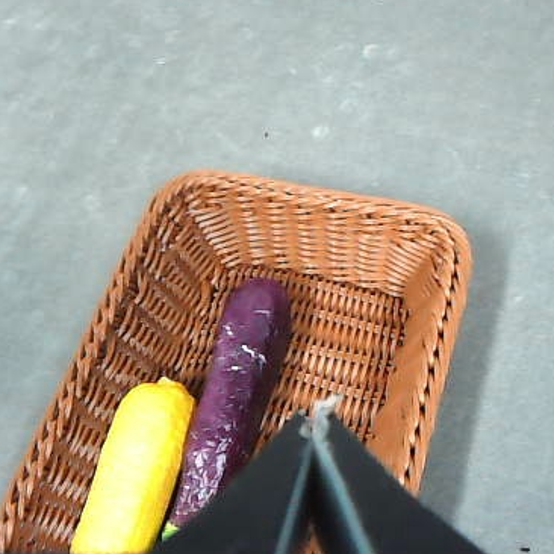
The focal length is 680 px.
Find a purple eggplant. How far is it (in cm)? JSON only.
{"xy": [255, 326], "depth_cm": 37.5}
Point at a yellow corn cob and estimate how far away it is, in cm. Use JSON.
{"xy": [136, 471], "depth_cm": 34.7}
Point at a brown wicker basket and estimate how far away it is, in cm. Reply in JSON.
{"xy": [376, 270], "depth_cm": 41.6}
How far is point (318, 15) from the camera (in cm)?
55.1
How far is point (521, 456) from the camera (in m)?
0.381
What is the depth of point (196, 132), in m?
0.510
